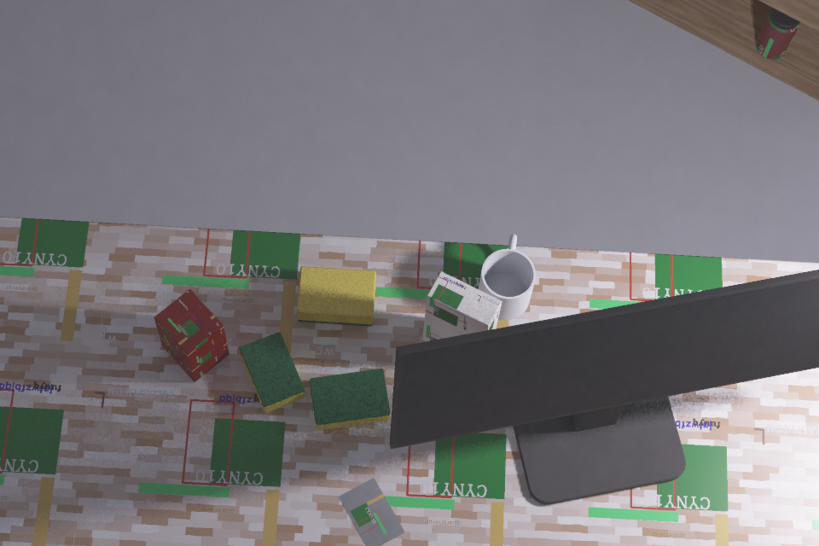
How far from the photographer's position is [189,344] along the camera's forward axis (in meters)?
2.228

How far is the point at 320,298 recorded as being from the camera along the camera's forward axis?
7.677 feet

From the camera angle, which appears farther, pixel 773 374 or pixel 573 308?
pixel 573 308

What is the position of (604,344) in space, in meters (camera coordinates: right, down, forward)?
(0.225, 0.082, 1.952)

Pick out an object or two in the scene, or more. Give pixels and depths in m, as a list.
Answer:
- box [457,310]: 2.195 m

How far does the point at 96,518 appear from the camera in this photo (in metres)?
2.252

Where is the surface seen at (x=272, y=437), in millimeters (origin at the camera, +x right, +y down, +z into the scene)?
(-187, 224, 2303)

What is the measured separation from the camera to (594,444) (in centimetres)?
230.2

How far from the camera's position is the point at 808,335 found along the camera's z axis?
2.086 m

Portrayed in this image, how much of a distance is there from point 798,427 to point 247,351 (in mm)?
766

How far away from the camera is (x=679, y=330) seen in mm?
1963

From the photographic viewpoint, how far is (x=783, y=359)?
215.9 cm

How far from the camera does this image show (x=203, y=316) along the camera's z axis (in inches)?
88.34

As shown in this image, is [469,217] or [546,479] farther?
[469,217]

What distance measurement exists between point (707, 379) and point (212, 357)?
0.667 metres

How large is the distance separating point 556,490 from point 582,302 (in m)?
0.281

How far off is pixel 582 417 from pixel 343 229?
114.7 cm

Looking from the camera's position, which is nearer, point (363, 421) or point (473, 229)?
point (363, 421)
